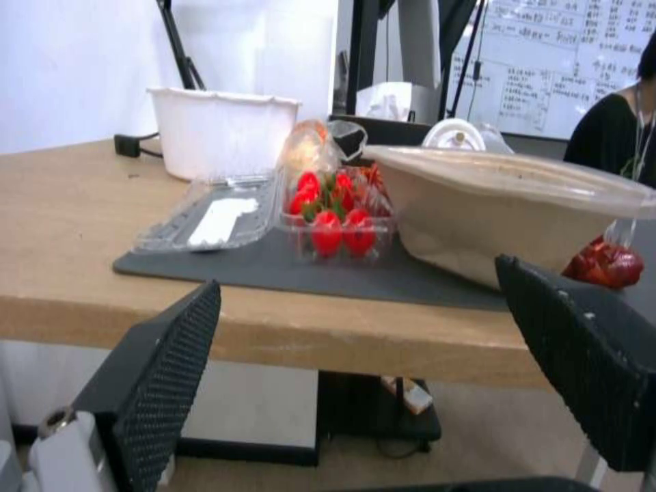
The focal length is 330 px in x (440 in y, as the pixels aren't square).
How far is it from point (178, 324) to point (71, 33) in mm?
919

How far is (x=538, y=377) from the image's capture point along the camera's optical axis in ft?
0.620

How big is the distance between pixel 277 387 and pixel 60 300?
821 millimetres

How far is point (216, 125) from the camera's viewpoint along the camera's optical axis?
0.412 metres

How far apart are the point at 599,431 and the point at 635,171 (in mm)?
2139

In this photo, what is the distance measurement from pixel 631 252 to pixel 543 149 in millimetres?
2850

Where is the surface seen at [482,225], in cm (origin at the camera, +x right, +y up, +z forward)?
(9.8, 1.3, 21.3)

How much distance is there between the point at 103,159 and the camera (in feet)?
1.725

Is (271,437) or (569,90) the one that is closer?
(271,437)

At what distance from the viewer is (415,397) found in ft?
3.819

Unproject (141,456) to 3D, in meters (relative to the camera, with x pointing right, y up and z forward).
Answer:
(-0.041, -0.033, 0.071)

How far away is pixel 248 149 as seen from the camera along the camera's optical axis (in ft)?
1.435

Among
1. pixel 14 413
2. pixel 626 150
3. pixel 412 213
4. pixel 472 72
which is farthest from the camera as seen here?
pixel 472 72

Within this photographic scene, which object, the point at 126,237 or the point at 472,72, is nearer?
the point at 126,237

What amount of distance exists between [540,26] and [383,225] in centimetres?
276.2

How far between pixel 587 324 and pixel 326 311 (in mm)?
138

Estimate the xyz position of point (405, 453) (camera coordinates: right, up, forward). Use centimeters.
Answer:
(24.8, -49.7, 109.2)

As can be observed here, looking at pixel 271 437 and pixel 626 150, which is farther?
pixel 626 150

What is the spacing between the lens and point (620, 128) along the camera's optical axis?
159.8 cm

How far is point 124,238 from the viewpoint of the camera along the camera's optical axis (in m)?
0.265

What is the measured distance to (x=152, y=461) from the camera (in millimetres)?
75

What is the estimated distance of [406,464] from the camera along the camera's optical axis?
3.473 ft

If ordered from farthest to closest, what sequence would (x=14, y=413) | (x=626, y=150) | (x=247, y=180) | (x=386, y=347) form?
(x=626, y=150) → (x=14, y=413) → (x=247, y=180) → (x=386, y=347)
